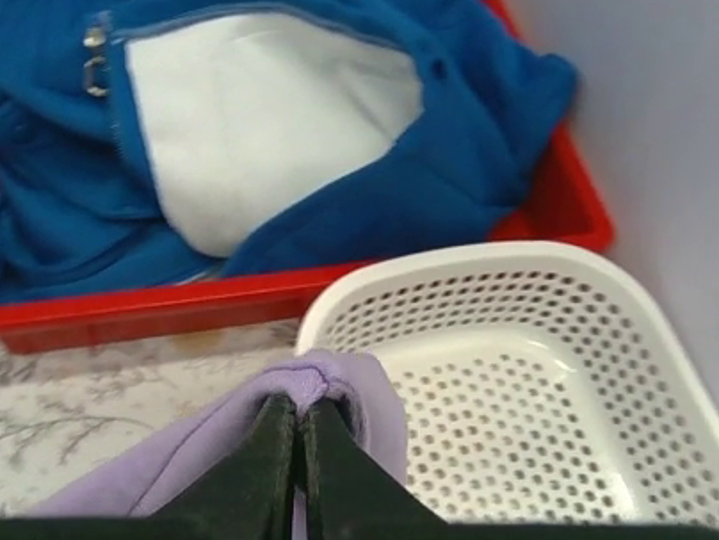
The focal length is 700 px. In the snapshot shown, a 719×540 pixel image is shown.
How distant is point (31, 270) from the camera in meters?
0.447

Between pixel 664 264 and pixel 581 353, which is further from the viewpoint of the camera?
pixel 581 353

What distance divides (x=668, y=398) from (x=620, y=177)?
0.154 metres

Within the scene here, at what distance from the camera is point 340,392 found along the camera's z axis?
13.2 centimetres

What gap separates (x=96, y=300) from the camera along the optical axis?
0.405 meters

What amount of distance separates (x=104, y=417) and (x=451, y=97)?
302 mm

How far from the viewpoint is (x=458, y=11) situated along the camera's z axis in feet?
1.828

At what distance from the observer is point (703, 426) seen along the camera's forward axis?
0.425 meters

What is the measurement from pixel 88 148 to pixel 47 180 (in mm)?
41

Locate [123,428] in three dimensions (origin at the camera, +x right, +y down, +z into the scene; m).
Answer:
(-0.155, 0.104, 0.444)

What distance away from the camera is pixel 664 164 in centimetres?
45.9

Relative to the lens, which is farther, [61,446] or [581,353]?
[581,353]

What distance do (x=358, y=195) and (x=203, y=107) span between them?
0.391 feet

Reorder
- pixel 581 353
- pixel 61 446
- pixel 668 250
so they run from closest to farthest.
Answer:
pixel 61 446, pixel 668 250, pixel 581 353

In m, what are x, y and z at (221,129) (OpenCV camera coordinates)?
(-0.090, -0.090, 0.452)

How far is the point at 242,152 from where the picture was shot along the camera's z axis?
1.479 ft

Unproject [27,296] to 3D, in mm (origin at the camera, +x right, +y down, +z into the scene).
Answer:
(-220, 17, 446)

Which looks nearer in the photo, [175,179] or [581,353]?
[175,179]

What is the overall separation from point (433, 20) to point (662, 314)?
10.82 inches

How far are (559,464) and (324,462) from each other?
0.419m

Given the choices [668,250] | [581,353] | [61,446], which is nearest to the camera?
[61,446]

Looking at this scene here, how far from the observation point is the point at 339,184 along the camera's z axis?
421 mm

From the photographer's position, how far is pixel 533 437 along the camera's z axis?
0.492m
